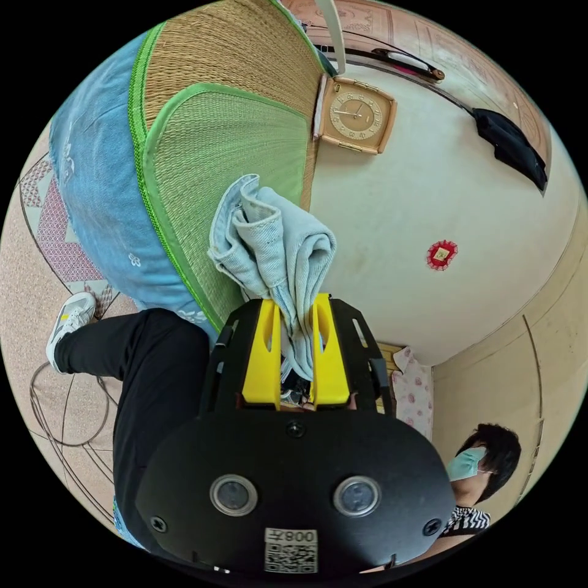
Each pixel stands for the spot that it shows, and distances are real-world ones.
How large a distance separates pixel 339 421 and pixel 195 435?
0.163 feet

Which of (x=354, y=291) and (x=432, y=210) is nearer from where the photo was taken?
(x=432, y=210)

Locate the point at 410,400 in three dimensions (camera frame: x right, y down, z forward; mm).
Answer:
(1151, 1020, 1341)

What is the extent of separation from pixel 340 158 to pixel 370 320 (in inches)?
51.31

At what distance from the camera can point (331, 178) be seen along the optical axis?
74.8cm

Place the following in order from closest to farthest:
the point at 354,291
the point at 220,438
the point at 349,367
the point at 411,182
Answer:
the point at 220,438 < the point at 349,367 < the point at 411,182 < the point at 354,291

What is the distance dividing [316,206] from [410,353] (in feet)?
5.891

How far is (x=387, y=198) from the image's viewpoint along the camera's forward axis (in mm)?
733

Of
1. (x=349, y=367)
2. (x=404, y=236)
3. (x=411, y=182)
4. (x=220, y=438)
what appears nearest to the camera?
(x=220, y=438)

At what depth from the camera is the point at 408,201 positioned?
0.700 m

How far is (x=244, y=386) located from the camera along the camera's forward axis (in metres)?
0.065

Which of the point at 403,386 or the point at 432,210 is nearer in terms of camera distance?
the point at 432,210

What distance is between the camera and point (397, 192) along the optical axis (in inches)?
27.04

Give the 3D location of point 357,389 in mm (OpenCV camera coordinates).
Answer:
(25, 37, 63)

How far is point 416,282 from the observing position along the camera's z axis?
3.479ft

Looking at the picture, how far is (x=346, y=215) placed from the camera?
2.901 ft

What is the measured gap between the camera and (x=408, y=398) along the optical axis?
1354 millimetres

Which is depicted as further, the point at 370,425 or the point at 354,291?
the point at 354,291

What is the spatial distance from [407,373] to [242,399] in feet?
6.692

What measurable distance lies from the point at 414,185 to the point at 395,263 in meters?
0.508

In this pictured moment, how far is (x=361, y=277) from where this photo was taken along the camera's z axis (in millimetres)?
1186

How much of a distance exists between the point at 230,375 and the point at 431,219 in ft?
3.654

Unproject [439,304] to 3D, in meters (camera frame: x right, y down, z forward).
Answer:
(1.157, 0.033, 1.117)
